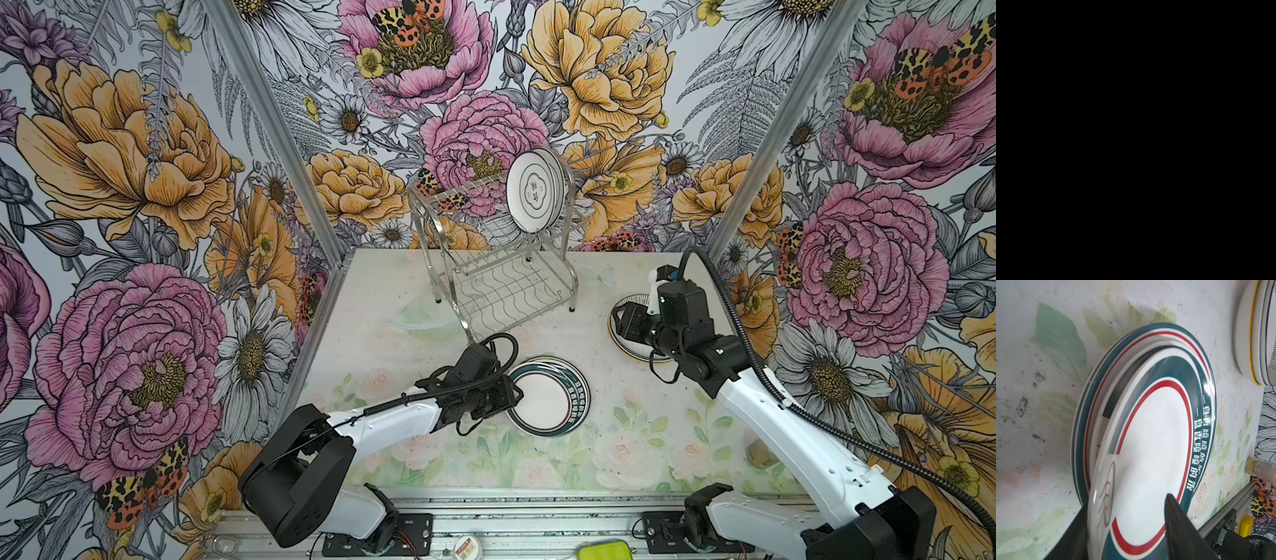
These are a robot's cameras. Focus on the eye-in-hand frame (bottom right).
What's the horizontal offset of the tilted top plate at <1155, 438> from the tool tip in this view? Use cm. Right by 2.2cm
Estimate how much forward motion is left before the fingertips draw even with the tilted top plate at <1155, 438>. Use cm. 5.3cm
